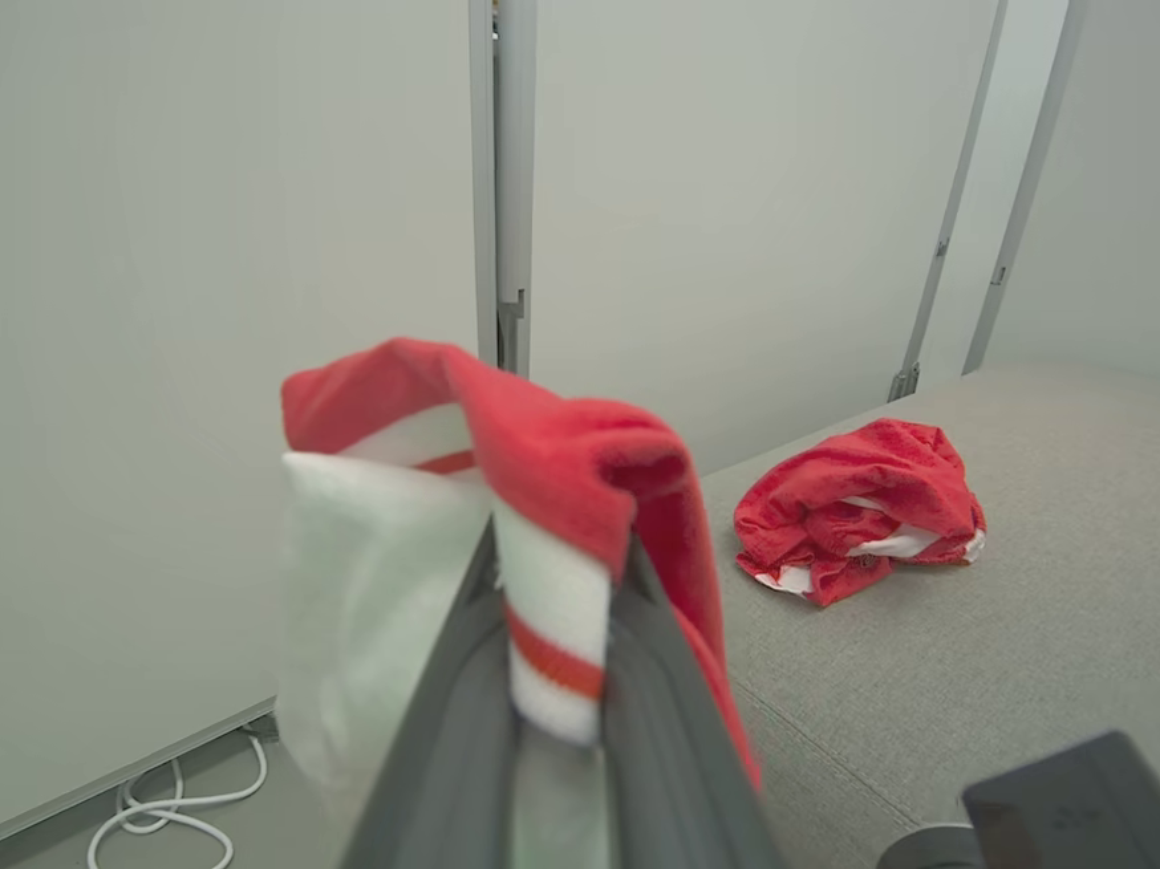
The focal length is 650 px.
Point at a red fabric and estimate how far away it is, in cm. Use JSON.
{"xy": [891, 462], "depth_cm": 46.5}
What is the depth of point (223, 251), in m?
0.547
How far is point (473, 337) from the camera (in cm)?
73.9
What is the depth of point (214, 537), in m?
0.632
